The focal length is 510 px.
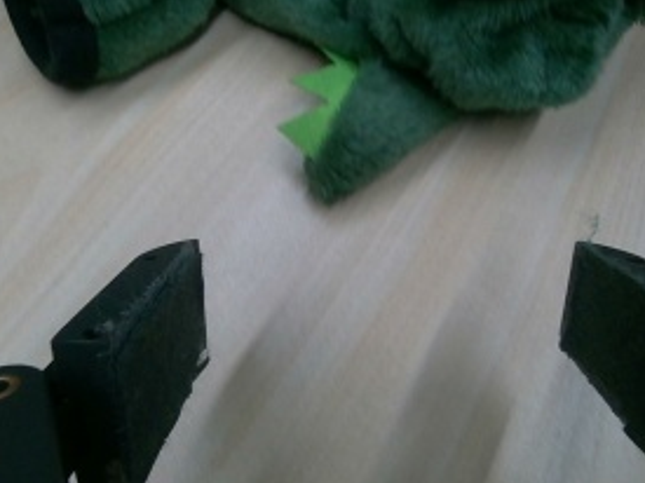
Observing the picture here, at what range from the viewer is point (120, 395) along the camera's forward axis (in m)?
0.064

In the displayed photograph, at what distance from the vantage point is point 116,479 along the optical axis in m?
0.067

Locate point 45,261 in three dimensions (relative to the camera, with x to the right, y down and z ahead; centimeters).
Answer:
(-7.0, 0.5, 13.1)

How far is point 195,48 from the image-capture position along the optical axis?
164mm

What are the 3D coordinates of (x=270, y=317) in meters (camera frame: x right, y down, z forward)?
(-0.012, 0.019, 0.125)

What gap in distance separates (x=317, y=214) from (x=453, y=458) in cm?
6.8

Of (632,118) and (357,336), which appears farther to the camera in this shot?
(632,118)

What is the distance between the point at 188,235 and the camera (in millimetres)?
135

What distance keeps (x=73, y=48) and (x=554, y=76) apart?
12.8 centimetres

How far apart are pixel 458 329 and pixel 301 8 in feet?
0.341

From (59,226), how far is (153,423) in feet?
0.271

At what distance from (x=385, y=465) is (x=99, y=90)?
0.436 feet

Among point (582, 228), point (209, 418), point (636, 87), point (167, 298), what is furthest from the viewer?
point (636, 87)

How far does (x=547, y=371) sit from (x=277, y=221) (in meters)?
0.077

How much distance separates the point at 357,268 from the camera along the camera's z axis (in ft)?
0.430

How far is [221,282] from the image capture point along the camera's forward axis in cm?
12.9

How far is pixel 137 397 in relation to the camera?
6.8 centimetres

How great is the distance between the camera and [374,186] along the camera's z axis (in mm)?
142

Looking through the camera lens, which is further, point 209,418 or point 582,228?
point 582,228

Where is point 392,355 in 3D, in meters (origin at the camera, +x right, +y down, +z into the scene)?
(0.017, 0.027, 0.121)

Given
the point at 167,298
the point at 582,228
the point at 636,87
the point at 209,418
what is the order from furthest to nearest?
the point at 636,87 → the point at 582,228 → the point at 209,418 → the point at 167,298

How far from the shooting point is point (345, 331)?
124 mm

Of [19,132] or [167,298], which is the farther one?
[19,132]
